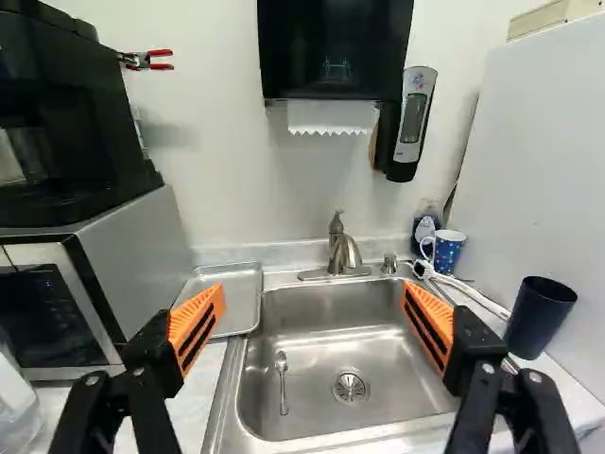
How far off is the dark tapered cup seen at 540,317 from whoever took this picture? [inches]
Maybe 17 in.
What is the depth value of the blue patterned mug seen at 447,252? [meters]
About 0.72 m from the camera.
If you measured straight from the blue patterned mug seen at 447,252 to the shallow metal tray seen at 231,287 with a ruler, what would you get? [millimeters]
Estimated: 704 mm.
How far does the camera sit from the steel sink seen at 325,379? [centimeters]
The depth is 67 cm.
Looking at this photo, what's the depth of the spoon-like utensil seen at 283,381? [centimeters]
The depth is 66 cm.
